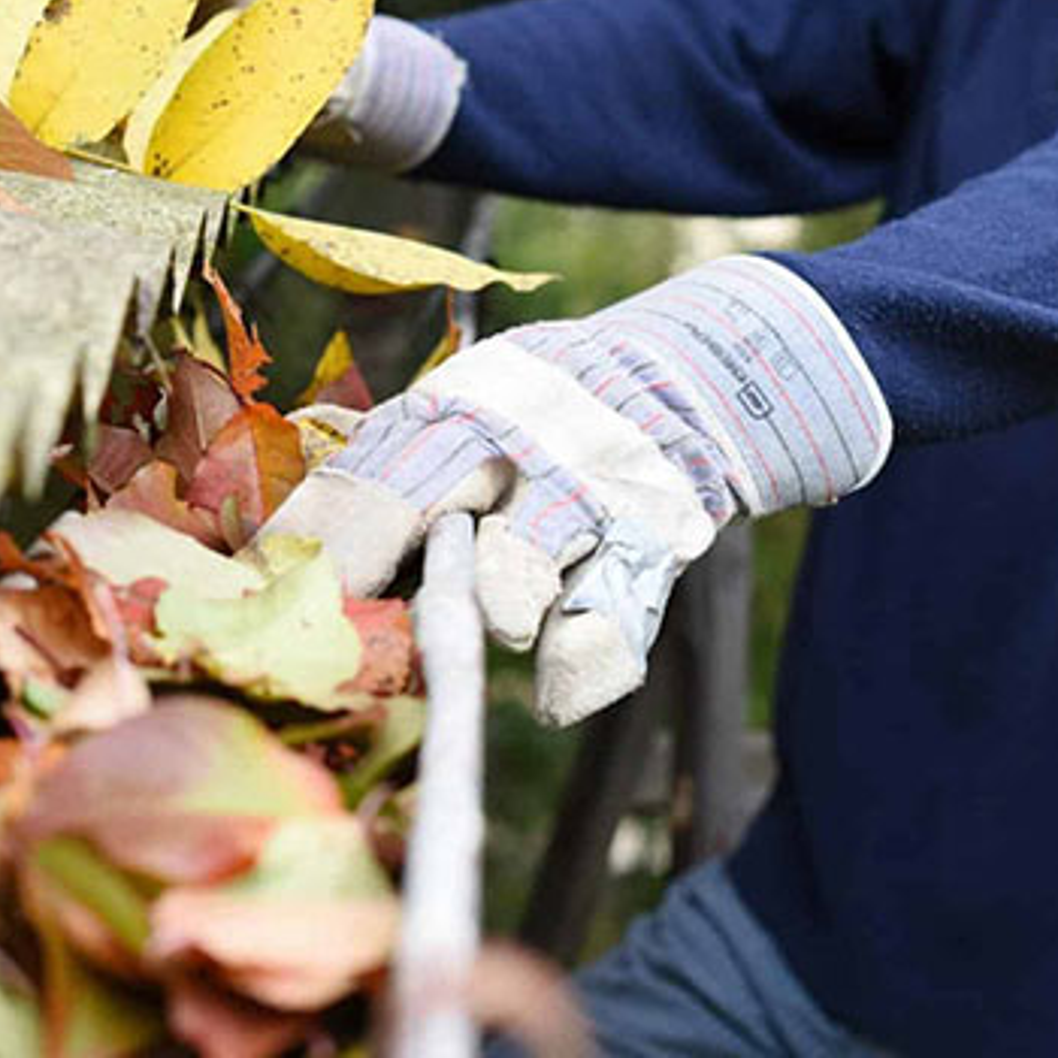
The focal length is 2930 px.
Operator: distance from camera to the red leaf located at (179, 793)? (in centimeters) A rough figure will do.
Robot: 89 centimeters
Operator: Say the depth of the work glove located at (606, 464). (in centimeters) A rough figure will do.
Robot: 115 centimeters
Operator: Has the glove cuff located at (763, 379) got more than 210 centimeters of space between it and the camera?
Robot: No
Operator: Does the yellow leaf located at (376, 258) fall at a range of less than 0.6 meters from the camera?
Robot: No
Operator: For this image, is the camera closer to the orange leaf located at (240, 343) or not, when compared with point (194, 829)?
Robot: No
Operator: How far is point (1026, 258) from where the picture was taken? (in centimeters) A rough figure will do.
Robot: 126 centimeters
